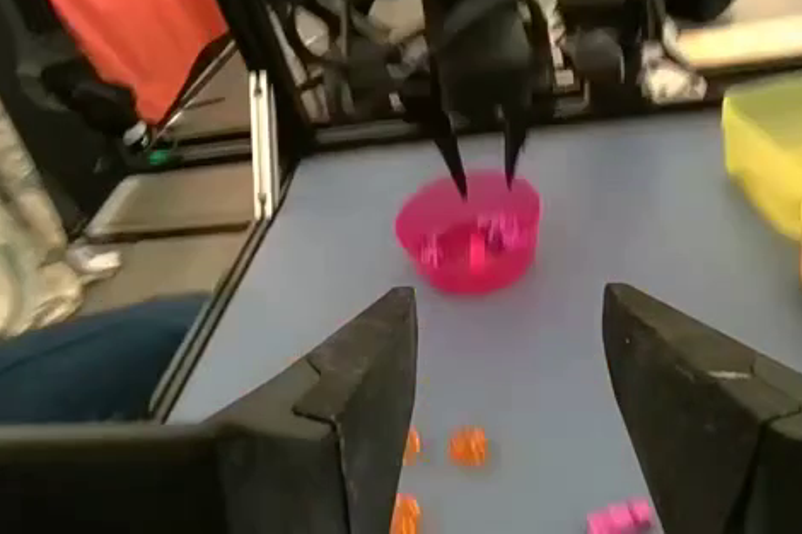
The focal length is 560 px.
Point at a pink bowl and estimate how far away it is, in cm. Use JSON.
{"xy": [466, 237], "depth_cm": 47.7}
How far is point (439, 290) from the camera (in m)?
0.441
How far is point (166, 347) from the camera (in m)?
0.452
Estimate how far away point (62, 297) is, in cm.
181.0
